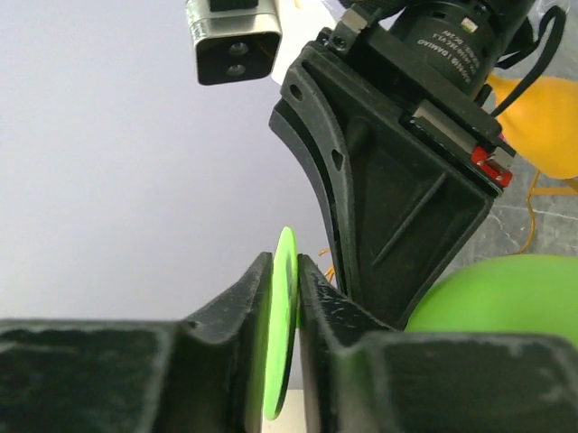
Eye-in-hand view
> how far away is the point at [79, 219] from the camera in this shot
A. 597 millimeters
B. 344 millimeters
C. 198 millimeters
A
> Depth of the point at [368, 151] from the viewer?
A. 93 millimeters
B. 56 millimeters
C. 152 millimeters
C
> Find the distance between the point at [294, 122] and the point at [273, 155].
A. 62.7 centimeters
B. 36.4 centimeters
A
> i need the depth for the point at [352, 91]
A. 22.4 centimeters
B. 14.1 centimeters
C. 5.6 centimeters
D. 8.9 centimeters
B
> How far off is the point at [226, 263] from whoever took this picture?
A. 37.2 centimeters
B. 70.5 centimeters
B
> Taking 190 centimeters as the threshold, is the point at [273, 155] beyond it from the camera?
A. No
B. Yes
A
